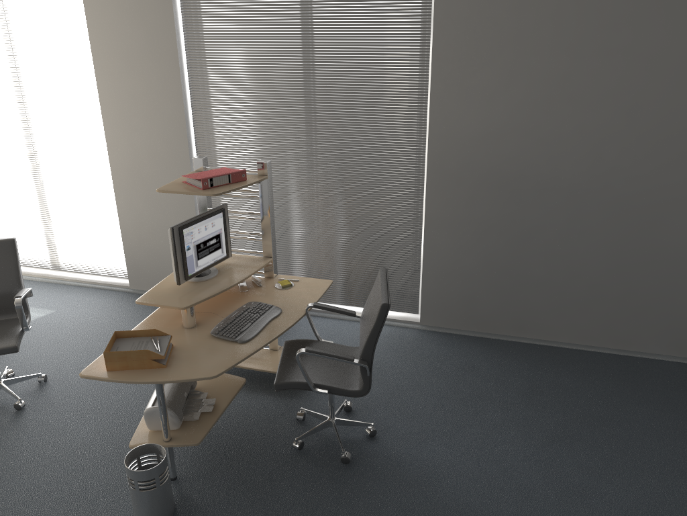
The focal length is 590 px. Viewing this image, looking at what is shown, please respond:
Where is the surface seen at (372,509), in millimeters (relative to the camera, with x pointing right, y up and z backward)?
(157, -1351, -3200)

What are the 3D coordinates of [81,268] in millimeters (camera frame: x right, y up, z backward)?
(-2591, -103, -5884)

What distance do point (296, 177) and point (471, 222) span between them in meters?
1.45

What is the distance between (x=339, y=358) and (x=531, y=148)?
215 cm

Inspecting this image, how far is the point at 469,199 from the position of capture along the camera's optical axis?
14.7 feet

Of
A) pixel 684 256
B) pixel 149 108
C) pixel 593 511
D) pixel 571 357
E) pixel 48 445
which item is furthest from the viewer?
pixel 149 108

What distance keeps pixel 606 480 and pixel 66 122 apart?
198 inches

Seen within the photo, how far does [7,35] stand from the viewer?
512 centimetres

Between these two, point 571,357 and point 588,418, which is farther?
point 571,357

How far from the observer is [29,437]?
12.4 ft

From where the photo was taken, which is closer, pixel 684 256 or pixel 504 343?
pixel 684 256

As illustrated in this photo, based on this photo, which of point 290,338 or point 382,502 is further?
point 290,338

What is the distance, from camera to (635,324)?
451cm

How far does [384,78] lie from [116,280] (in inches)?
130

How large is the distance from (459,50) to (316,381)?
8.07 ft

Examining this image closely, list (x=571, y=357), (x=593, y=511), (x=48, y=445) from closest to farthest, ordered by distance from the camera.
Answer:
(x=593, y=511) < (x=48, y=445) < (x=571, y=357)

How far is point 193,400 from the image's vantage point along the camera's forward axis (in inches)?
143

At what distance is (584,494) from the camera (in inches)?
129

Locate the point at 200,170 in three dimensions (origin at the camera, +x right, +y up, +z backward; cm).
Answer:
(-97, 60, -405)

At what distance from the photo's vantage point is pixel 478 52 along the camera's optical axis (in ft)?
13.4

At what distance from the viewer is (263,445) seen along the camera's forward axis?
3677 millimetres

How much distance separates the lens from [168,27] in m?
4.63

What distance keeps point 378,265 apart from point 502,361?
1.26 metres
